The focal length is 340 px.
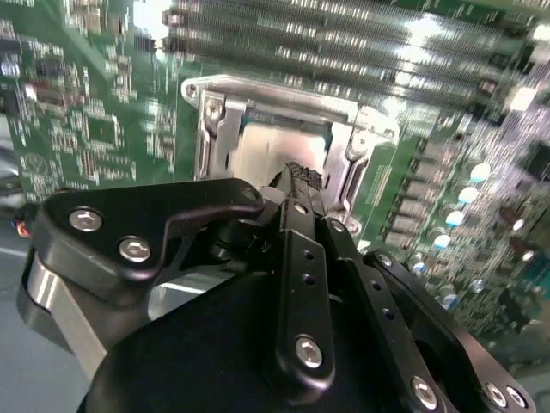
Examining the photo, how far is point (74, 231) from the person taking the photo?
66 millimetres

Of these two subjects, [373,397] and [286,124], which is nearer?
[373,397]

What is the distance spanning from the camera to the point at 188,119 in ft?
0.542

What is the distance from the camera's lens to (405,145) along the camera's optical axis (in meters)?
0.161

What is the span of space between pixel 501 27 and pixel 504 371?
0.124 meters

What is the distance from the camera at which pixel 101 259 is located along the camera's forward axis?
65mm

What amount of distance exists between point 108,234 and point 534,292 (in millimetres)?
224

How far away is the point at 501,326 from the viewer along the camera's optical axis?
0.697 ft

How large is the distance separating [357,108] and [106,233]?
12.1 cm

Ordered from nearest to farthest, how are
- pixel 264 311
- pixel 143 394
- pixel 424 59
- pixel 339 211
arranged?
pixel 143 394 < pixel 264 311 < pixel 424 59 < pixel 339 211

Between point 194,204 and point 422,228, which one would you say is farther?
point 422,228

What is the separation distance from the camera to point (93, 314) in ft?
0.213

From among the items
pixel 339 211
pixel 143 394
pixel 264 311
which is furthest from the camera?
pixel 339 211

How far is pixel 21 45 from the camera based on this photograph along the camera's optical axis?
15.5 cm

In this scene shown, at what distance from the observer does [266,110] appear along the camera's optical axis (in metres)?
0.155

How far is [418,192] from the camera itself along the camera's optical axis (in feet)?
0.545

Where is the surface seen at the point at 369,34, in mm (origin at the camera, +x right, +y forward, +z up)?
(39, 138, 69)

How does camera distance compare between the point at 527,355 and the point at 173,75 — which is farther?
the point at 527,355

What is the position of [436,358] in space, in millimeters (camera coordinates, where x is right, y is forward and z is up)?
(45, 92, -42)

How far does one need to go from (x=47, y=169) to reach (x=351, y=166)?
16.5 cm

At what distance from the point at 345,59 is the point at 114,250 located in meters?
0.121

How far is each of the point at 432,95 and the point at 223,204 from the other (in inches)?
4.25

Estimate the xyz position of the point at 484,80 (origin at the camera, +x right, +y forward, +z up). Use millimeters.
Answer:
(88, 140, 52)
